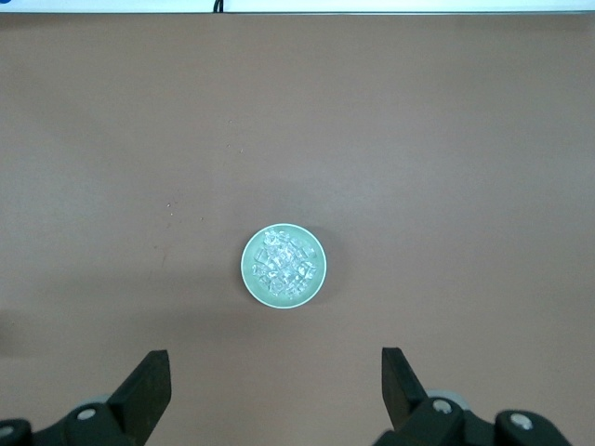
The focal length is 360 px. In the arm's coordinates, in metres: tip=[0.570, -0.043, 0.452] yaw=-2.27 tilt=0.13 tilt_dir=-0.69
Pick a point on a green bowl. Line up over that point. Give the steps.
Green bowl: pixel (302, 250)
Spot straight below the gripper: (291, 263)
Offset right in the image: about 0.019 m
Offset up in the image: about 0.021 m
Image right, in the arm's axes = (cos(yaw), sin(yaw)) = (cos(-2.27), sin(-2.27)) = (-0.644, -0.765)
Image up, in the arm's axes = (-sin(yaw), cos(yaw)) = (0.765, -0.644)
Move = offset right * image right + offset up * image up = 0.019 * (-0.644, -0.765) + 0.021 * (0.765, -0.644) = (0.004, -0.028) m
New position = tip + move = (0.570, -0.043) + (0.004, -0.028) = (0.574, -0.071) m
Distance to move = sqrt(0.004^2 + (-0.028)^2) = 0.028 m
Lined up before moving (within 0.02 m)? 0.028 >= 0.02, so no
